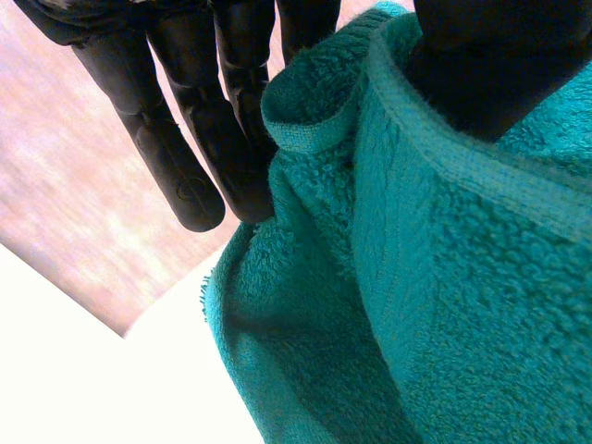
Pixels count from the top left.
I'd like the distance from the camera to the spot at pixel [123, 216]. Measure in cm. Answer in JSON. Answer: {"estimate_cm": 64.2}
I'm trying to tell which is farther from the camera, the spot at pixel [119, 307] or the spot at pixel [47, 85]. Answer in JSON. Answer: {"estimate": "spot at pixel [119, 307]"}
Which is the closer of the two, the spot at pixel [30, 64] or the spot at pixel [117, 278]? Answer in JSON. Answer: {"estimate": "spot at pixel [30, 64]"}
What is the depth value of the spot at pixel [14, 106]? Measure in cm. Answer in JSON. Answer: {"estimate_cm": 55.5}
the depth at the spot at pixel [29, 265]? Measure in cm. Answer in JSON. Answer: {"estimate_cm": 61.8}
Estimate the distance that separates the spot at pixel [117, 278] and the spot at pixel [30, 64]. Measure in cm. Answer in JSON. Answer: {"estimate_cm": 37.2}
